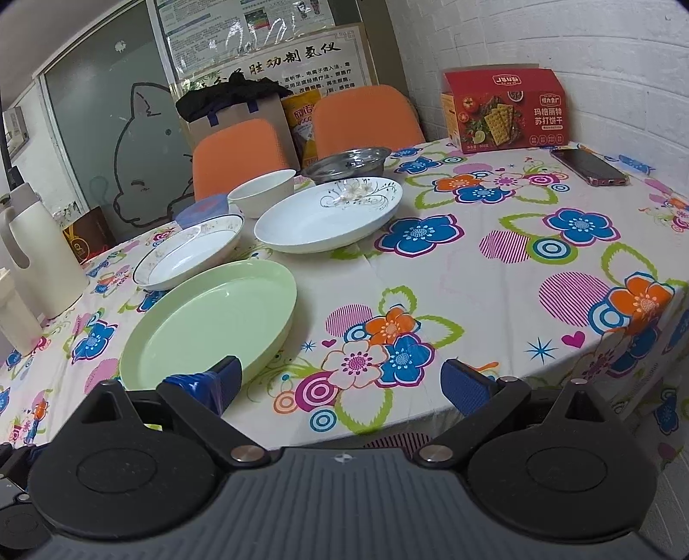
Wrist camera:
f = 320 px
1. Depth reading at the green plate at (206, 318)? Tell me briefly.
Approximately 0.290m.
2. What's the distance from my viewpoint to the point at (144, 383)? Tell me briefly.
The point at (144, 383) sits about 0.230m away.
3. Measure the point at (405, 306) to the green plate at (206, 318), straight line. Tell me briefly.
roughly 0.187m
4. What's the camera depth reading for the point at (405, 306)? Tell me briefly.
About 0.239m from the camera.
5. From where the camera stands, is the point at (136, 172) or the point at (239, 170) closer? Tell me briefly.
That's the point at (239, 170).
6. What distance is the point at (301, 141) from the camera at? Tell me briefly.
Around 1.315m.
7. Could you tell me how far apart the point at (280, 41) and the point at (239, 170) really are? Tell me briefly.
Best guess: 0.751m.
